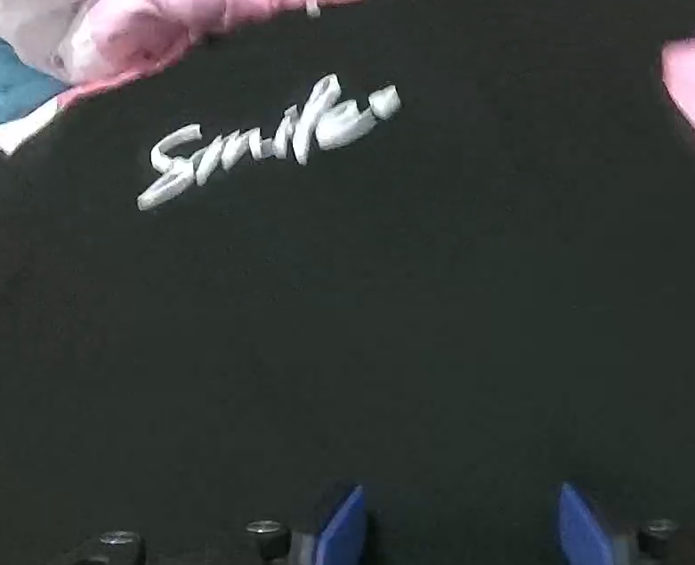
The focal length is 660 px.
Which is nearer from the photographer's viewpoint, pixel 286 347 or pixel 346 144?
pixel 286 347

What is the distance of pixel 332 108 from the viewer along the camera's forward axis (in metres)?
0.347

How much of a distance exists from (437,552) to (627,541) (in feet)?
0.214

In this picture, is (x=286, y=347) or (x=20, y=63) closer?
(x=286, y=347)

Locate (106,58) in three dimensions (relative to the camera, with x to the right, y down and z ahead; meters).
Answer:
(-0.218, -0.199, 0.542)

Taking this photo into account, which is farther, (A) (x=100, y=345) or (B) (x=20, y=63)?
(B) (x=20, y=63)

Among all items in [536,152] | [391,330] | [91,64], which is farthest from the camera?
[91,64]

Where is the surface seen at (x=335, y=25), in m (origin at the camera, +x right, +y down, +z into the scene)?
(-0.014, -0.185, 0.456)

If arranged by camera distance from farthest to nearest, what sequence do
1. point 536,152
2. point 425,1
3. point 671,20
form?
point 425,1, point 671,20, point 536,152

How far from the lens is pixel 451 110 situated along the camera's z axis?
0.973 ft

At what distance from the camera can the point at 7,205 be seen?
1.460ft

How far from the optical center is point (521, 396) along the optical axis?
0.164 meters

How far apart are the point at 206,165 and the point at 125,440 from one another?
181 millimetres

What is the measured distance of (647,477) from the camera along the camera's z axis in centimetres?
13.6

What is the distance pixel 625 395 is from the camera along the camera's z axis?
15.3 centimetres

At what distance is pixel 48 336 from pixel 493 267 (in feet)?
0.661

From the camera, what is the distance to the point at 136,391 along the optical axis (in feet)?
0.746

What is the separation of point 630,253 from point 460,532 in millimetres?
102

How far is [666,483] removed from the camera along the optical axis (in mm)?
133

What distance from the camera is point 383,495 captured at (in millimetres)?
159

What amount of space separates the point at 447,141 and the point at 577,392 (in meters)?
0.146

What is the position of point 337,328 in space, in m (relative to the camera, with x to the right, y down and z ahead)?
(-0.003, 0.014, 0.211)

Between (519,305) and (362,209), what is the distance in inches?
3.52
